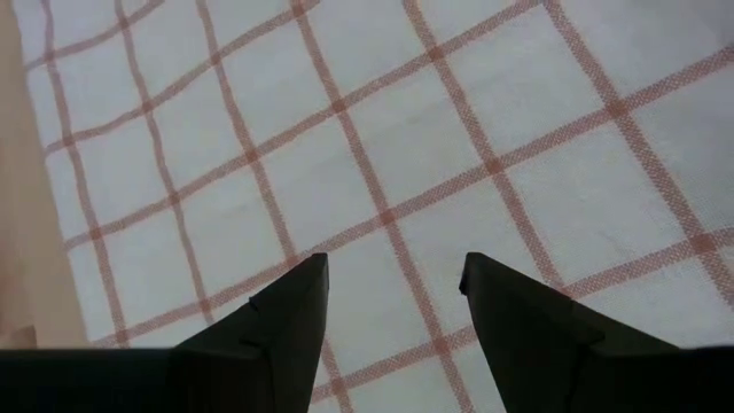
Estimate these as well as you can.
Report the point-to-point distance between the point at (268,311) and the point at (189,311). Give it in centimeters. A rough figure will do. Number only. 17
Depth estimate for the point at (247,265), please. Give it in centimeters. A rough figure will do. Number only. 21
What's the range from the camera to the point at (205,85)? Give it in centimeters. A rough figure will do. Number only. 22
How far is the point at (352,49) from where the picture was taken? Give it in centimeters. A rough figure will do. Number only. 20
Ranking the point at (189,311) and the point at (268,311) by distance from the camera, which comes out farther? point at (189,311)
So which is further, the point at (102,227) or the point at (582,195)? point at (102,227)
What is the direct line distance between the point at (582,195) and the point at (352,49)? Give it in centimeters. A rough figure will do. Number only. 14
